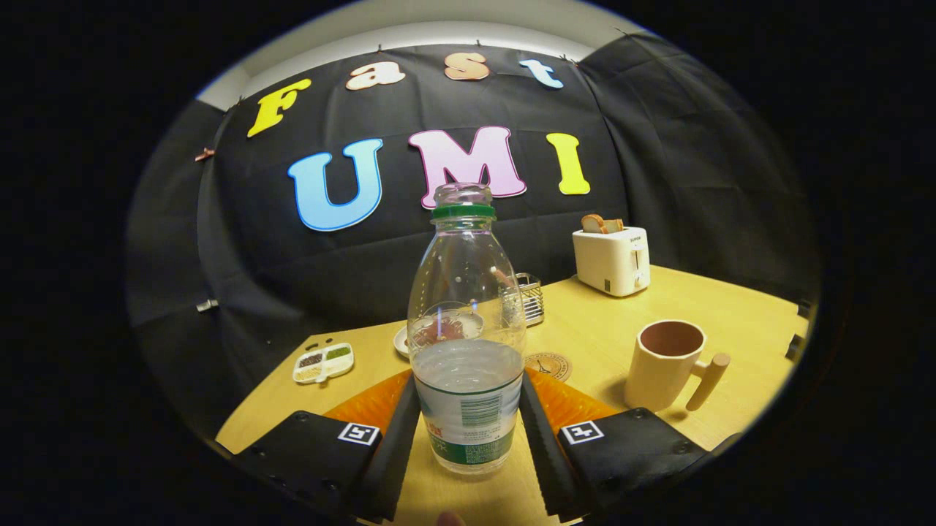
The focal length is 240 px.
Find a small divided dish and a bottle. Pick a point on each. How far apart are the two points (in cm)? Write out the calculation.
Small divided dish: pixel (326, 362), depth ≈ 39.7 cm
Bottle: pixel (466, 322), depth ≈ 10.1 cm
Offset across the image ≈ 36.1 cm
Depth offset = 39.7 - 10.1 = 29.6 cm
Straight-line distance = √(offset across the image² + depth offset²) = √(36.1² + 29.6²) = 46.7 cm
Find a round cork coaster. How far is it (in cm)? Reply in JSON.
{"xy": [547, 362], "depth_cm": 34.3}
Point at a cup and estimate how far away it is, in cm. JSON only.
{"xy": [670, 338], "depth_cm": 20.8}
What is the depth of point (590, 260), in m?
0.59
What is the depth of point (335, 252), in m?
0.59
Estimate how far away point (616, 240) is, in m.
0.47
